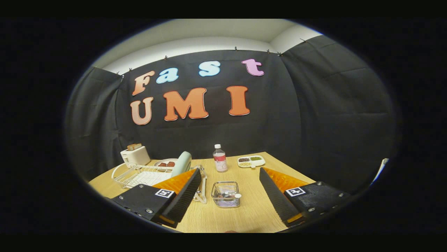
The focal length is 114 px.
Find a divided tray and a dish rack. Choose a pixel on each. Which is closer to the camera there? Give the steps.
Divided tray: at (251, 161), depth ≈ 65.9 cm
Dish rack: at (139, 175), depth ≈ 49.0 cm
Compare the depths: 49.0 < 65.9
Closer to the camera: dish rack
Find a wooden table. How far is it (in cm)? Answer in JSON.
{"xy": [251, 213], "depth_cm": 25.4}
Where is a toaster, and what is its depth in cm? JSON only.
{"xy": [135, 155], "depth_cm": 56.0}
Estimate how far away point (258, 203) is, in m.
0.300
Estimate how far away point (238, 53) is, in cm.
79.2
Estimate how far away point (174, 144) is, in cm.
83.6
